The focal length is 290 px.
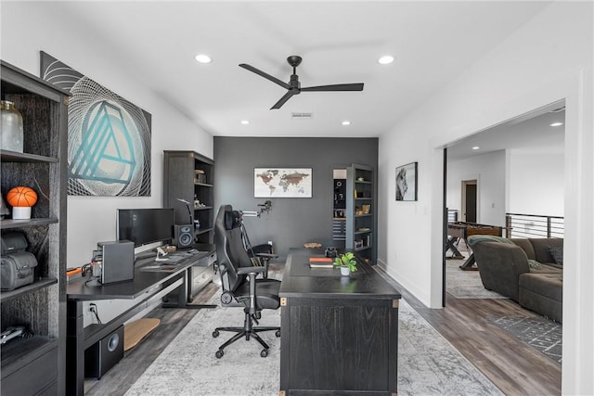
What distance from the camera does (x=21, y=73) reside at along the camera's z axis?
4.63 ft

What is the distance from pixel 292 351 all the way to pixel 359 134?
464cm

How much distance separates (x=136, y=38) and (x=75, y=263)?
1.88 meters

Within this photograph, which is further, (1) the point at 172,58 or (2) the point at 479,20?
(1) the point at 172,58

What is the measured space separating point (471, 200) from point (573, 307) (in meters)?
8.27

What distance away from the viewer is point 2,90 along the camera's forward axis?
157 cm

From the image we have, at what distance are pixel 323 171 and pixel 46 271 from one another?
15.9 feet

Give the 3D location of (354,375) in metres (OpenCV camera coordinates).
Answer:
(0.36, 1.13, 1.87)

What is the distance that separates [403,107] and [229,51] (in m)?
2.56

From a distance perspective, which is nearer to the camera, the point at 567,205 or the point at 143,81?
the point at 567,205

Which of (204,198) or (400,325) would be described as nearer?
(400,325)

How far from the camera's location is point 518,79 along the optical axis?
224cm

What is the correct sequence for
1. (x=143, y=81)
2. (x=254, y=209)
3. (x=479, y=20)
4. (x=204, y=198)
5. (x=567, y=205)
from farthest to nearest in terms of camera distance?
(x=254, y=209) > (x=204, y=198) > (x=143, y=81) > (x=479, y=20) > (x=567, y=205)

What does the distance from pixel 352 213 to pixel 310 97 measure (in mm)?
2321

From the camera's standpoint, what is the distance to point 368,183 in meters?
5.78

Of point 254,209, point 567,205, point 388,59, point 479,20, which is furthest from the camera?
point 254,209

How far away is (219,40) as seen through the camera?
2395mm

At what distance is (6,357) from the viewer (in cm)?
145

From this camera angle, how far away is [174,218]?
3.80 meters

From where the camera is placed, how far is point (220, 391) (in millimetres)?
2023

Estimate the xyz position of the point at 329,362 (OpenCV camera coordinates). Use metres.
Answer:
(0.21, 1.05, 1.87)

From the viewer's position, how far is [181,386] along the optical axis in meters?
2.08

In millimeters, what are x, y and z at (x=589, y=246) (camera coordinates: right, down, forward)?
(1627, 268, 1625)
